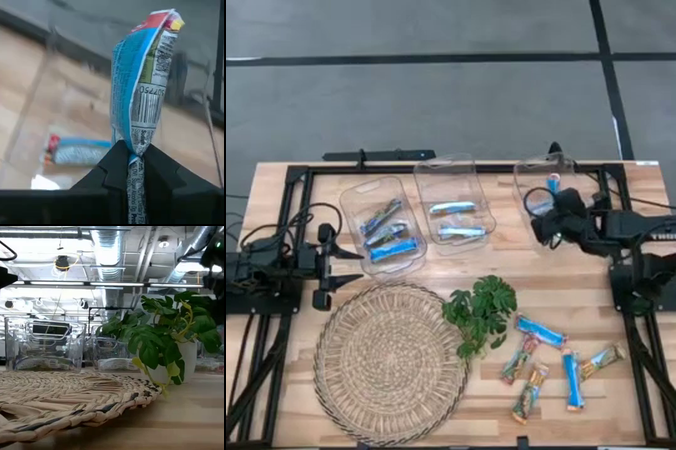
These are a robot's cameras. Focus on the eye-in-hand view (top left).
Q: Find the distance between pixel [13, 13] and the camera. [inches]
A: 13.4
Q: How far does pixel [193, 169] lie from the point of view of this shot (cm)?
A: 26.3
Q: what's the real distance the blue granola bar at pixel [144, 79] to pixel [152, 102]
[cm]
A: 1.1
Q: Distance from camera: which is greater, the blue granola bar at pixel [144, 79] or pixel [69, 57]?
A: pixel [69, 57]
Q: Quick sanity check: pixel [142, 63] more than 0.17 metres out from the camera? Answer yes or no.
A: no
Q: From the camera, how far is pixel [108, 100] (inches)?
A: 11.6
